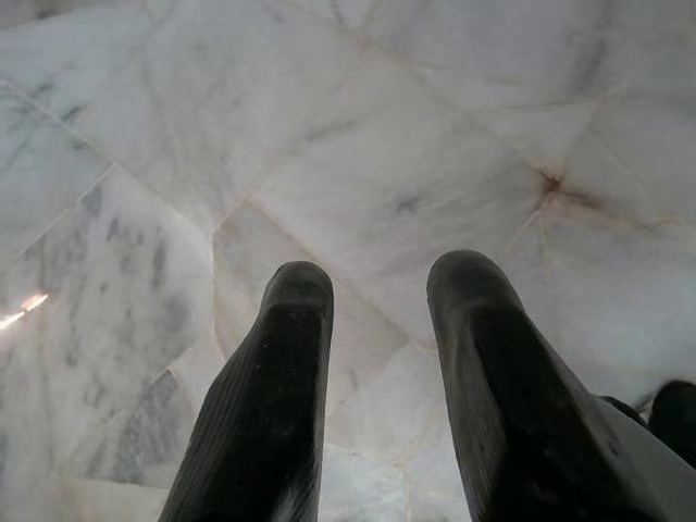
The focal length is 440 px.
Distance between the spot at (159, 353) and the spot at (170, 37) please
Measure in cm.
54.1 cm
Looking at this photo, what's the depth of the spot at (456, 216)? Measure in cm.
65.5 cm
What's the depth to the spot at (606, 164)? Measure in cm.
63.9 cm
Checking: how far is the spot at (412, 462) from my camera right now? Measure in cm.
63.4 cm
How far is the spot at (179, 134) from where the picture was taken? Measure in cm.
72.8 cm
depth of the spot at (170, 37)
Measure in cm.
76.0 cm
